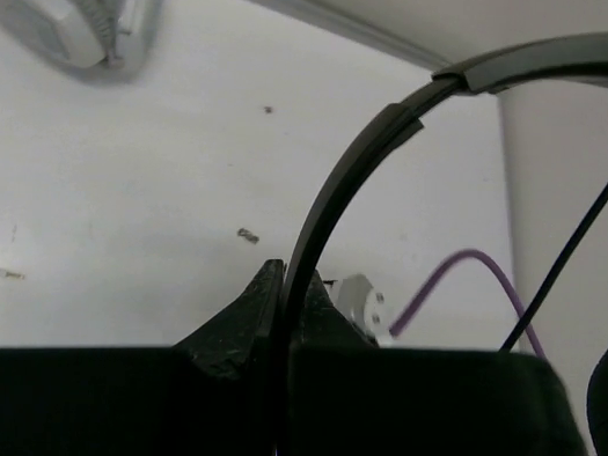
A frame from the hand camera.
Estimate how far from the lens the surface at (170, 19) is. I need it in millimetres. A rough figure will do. 527
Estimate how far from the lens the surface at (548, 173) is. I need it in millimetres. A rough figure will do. 834
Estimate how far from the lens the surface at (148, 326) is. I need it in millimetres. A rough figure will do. 472
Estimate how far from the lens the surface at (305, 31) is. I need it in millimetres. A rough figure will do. 640
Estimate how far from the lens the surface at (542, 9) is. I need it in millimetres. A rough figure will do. 674
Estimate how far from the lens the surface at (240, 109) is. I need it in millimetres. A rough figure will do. 565
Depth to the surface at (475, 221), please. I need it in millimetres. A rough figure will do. 803
